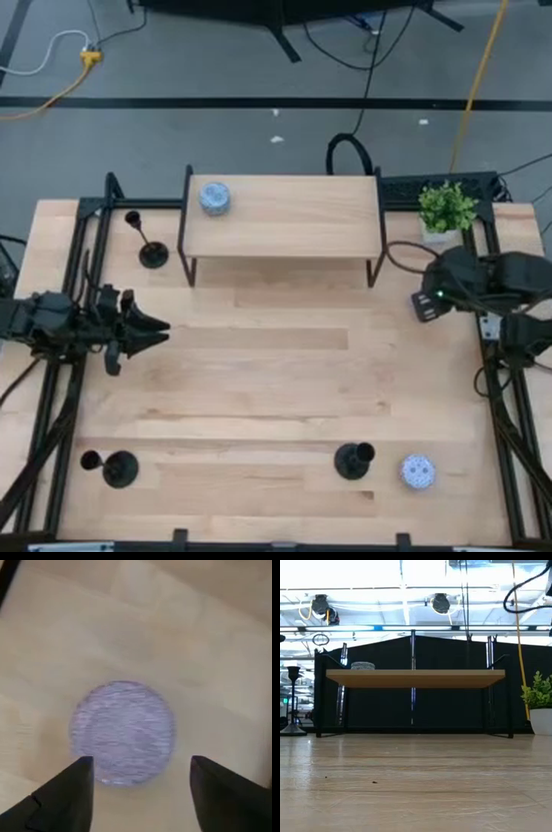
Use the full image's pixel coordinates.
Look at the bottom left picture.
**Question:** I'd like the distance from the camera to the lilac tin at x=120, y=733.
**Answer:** From the viewpoint of this photo, the lilac tin at x=120, y=733 is 186mm away.

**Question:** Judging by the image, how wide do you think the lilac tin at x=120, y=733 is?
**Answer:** From the image, the width of the lilac tin at x=120, y=733 is estimated at 60mm.

